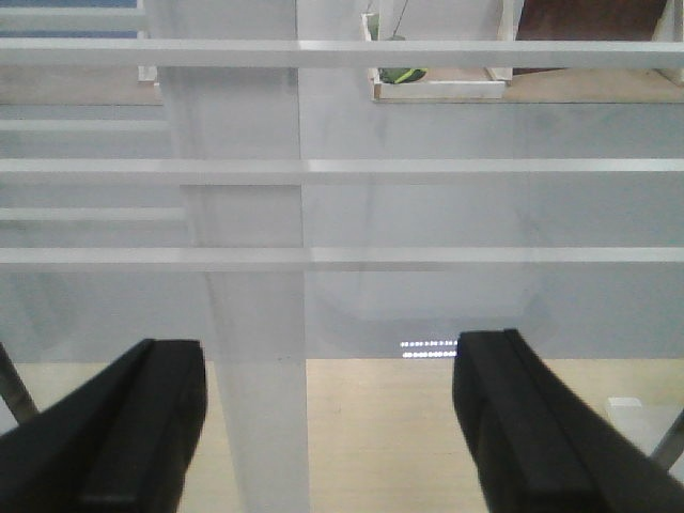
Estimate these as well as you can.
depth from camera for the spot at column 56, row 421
3.3 in
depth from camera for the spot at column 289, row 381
17.5 in
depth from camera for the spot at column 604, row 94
11.1 in
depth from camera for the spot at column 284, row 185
12.8 in
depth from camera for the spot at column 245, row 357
18.6 in
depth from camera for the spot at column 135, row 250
14.1 in
